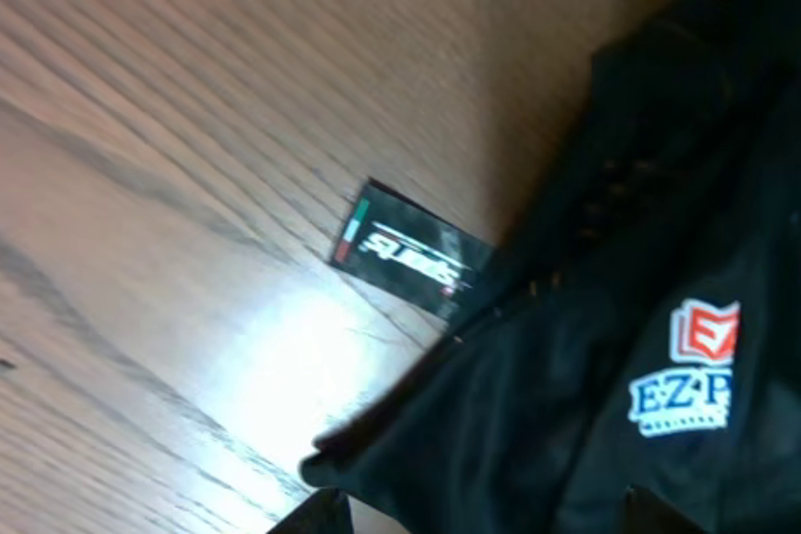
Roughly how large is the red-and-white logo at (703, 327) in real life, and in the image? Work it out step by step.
True size ≈ 2.1 cm
Edges: (701, 363), (706, 304)
Size in the image = sqrt((706 - 701)^2 + (363 - 304)^2) = 59 px
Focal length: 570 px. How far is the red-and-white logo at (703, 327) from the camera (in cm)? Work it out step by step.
Depth = focal length * true size / size in the image = 570 * 2.1 / 59 = 20.3 cm
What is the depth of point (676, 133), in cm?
18.6
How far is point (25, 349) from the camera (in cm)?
19.3
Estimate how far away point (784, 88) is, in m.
0.18
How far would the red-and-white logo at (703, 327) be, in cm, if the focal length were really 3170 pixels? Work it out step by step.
Depth = focal length * true size / size in the image = 3170 * 2.1 / 59 = 112.8 cm
